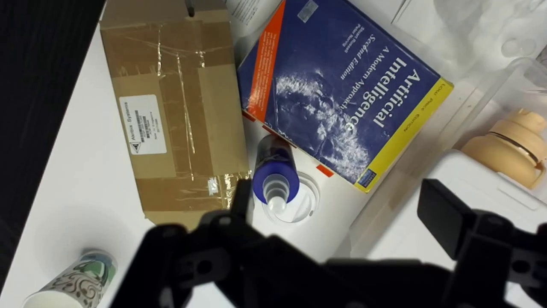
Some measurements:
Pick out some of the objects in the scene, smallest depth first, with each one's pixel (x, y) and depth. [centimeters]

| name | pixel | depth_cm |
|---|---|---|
| blue bottle | [276, 181] | 31.0 |
| cardboard box | [172, 68] | 37.6 |
| blue textbook | [323, 75] | 39.7 |
| patterned paper cup | [83, 284] | 41.9 |
| clear plastic container | [523, 84] | 44.0 |
| white plastic lid | [305, 204] | 47.3 |

